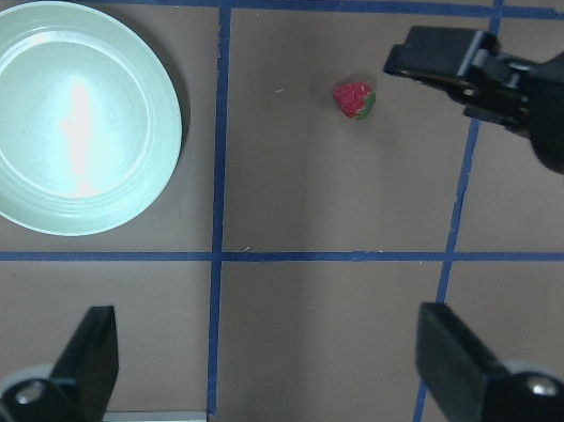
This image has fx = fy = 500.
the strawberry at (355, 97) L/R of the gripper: right
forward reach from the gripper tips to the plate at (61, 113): 28.8 centimeters
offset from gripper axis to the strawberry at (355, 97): right 8.9 centimeters, then up 6.2 centimeters
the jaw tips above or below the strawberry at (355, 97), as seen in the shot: below
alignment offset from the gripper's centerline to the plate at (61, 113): left 16.4 centimeters, then up 4.8 centimeters
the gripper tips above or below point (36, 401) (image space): above
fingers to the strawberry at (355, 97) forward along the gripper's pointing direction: 29.0 centimeters
